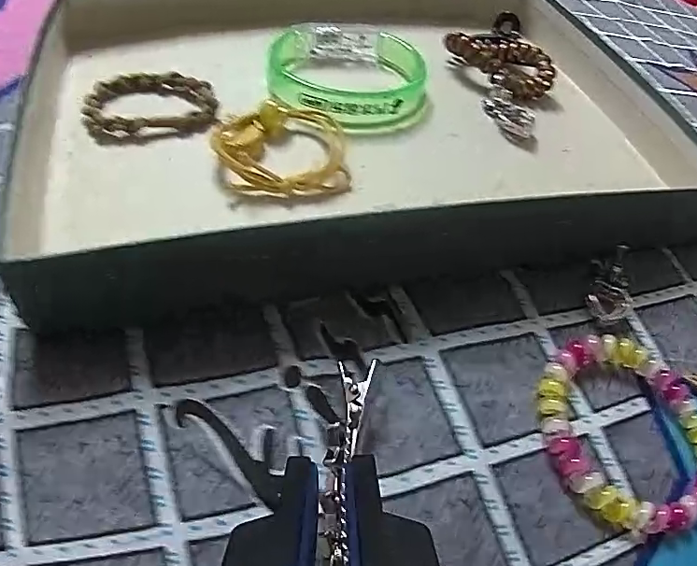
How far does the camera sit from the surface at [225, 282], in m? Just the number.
0.166
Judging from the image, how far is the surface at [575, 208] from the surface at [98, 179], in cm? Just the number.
17.7
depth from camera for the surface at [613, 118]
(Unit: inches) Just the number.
11.4
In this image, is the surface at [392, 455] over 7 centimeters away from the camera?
Yes
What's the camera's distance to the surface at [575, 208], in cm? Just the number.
18.6
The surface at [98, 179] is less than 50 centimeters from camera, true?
Yes
